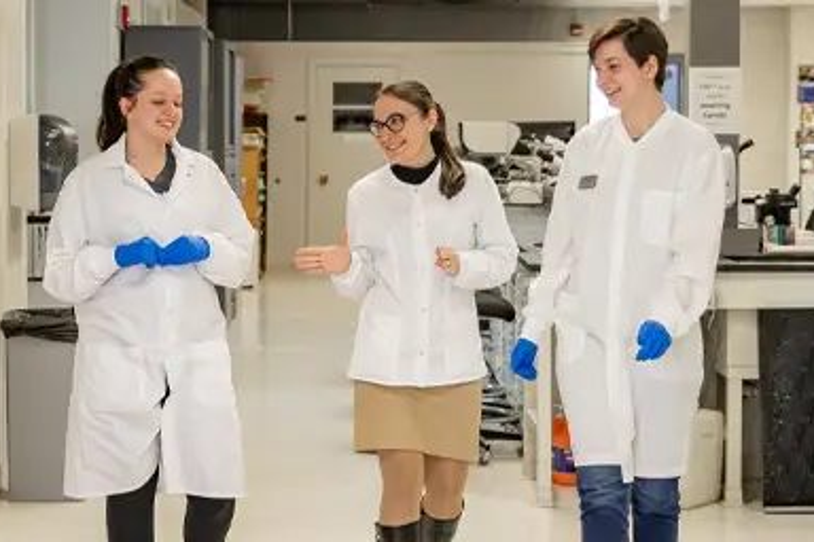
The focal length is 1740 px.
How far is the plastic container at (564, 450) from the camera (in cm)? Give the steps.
Edge pixels: (562, 413), (563, 486)
True size ~ 26.5 cm
Size in the image = sqrt((563 - 562)**2 + (486 - 413)**2) = 73 px
Distance = focal length * true size / size in the image = 1740 * 26.5 / 73 = 631.6 cm
